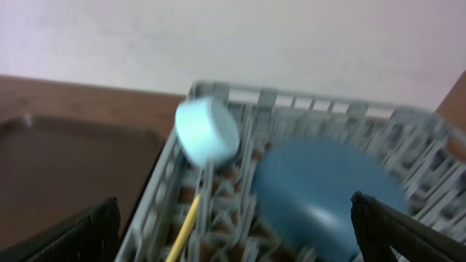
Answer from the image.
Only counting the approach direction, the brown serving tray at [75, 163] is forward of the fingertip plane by 25.7 cm.
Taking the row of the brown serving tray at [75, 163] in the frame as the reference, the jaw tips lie below it.
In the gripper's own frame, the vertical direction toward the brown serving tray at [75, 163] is down.
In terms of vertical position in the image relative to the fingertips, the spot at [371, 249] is further down.
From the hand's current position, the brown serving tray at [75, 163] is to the left.
